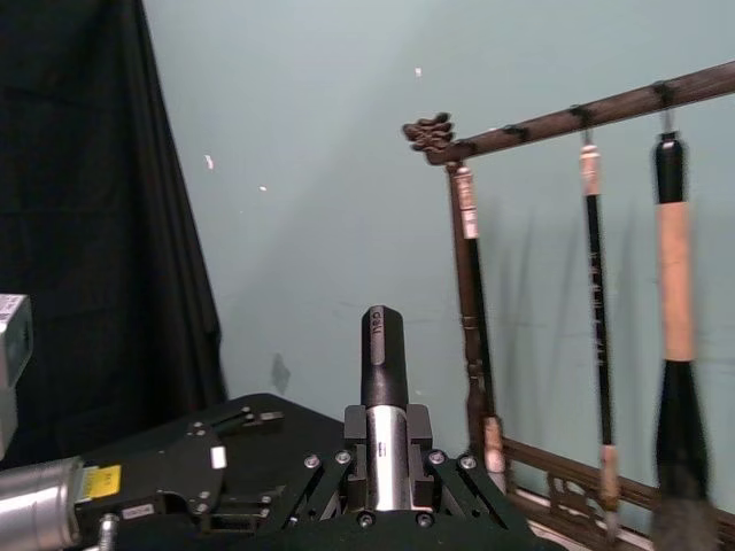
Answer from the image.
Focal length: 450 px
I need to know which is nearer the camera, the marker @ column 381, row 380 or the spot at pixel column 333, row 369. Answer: The marker @ column 381, row 380 is nearer.
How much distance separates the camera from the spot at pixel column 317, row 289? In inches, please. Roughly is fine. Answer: Its depth is about 27 in.
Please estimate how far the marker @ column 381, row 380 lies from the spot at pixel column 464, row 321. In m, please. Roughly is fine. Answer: Roughly 0.21 m in a straight line.
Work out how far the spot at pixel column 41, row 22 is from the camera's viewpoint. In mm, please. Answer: That's 779 mm.
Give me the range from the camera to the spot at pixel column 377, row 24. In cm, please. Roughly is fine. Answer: The depth is 51 cm.
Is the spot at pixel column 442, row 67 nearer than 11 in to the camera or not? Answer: No.
